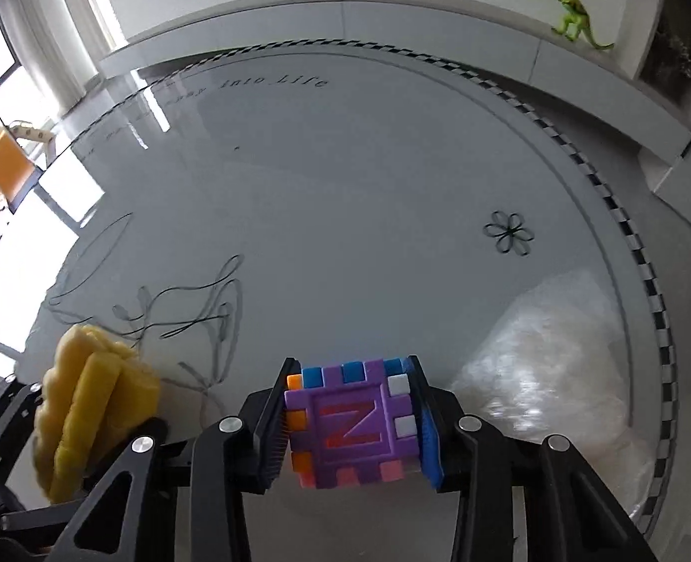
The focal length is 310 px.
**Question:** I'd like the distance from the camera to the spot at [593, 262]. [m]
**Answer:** 0.145

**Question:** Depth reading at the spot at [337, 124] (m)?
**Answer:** 0.211

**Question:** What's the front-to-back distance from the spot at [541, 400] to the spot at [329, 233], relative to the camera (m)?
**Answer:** 0.051

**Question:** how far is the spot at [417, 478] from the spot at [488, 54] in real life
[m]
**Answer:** 1.088

